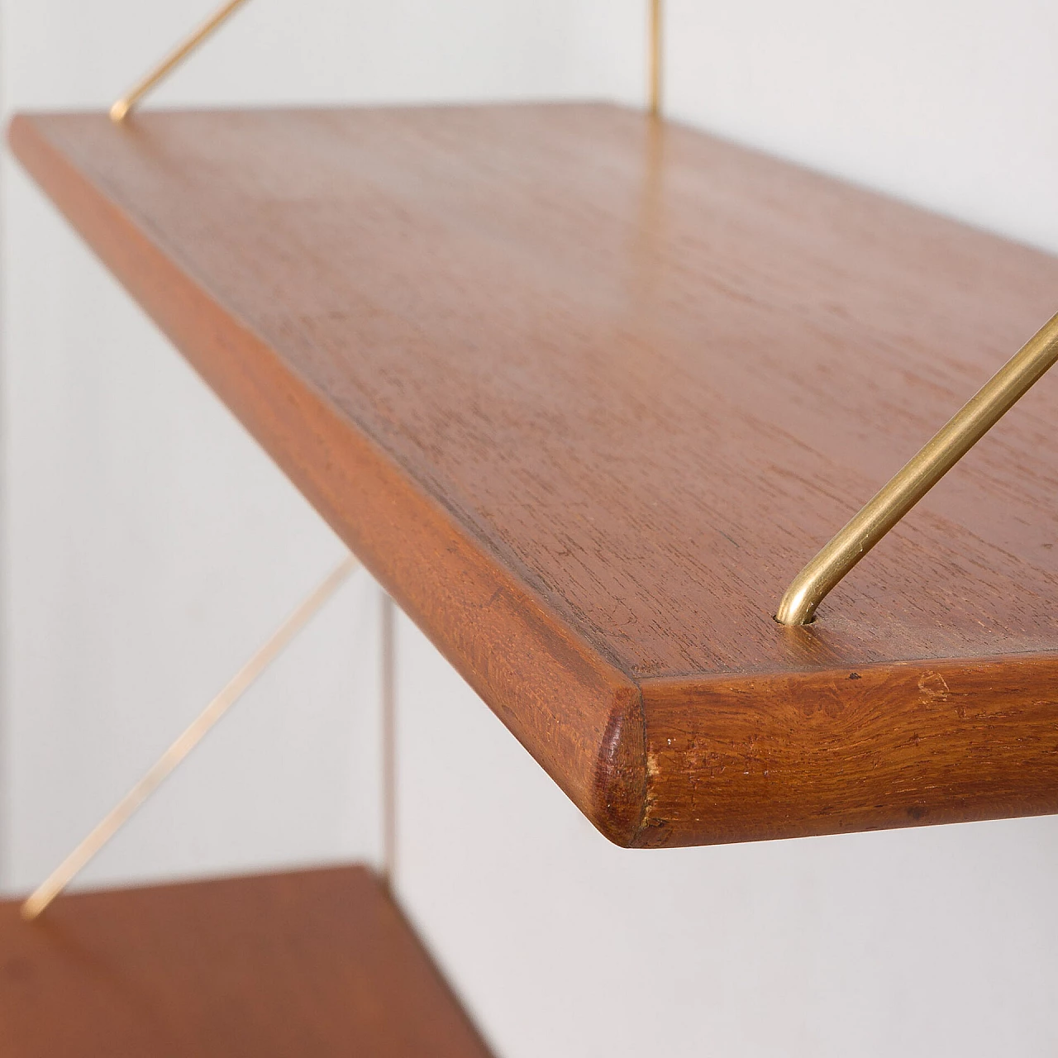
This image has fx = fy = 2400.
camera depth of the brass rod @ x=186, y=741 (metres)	1.25
